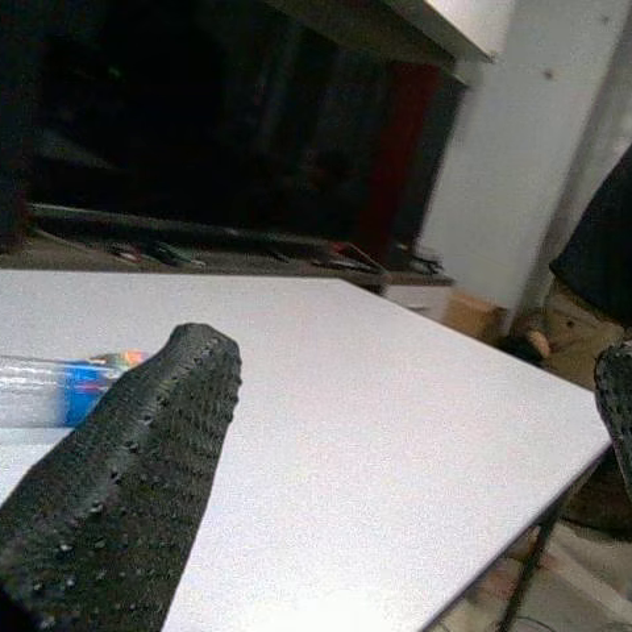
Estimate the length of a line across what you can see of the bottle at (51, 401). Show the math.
True size ≈ 5.1 cm
Edges: (50, 360), (52, 428)
Size in pixels = √((52 − 50)² + (428 − 360)²) = 68 px
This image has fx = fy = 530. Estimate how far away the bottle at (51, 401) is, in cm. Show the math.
Distance = focal length × true size / size in pixels = 530 × 5.1 / 68 = 39.8 cm
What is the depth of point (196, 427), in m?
0.079
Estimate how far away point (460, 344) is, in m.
0.967
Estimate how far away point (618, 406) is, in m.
0.094
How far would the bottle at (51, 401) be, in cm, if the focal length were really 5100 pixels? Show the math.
Distance = focal length × true size / size in pixels = 5100 × 5.1 / 68 = 382.5 cm
